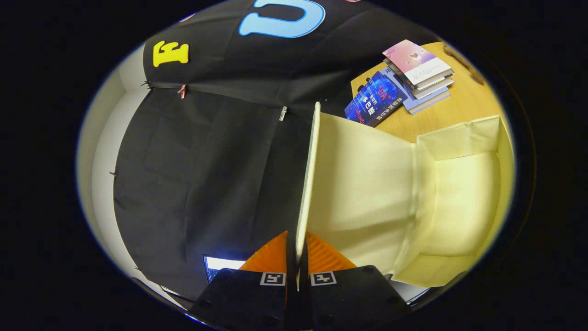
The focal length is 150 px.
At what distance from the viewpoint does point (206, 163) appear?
2.249 feet

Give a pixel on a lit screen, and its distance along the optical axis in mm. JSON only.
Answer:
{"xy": [223, 264], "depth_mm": 519}

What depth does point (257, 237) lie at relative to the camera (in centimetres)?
73.6

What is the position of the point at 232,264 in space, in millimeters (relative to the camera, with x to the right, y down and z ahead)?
(-315, 513, 539)

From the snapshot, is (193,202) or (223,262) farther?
(193,202)

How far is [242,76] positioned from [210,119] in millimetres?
330

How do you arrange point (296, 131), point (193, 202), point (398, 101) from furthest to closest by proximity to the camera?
point (296, 131), point (193, 202), point (398, 101)

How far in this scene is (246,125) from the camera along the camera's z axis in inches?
30.74

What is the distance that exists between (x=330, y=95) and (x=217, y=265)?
1231 millimetres

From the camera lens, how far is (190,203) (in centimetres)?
62.6

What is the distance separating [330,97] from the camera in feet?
2.640

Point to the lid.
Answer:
(306, 184)

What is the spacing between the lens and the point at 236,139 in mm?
755

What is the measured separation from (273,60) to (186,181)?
2.697ft

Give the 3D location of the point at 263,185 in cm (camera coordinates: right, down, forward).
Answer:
(-18.6, 8.3, 78.5)

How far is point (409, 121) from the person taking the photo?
1.102ft

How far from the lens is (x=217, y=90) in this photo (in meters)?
0.696

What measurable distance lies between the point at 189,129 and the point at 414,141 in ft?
3.327

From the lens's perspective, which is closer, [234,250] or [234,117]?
[234,250]
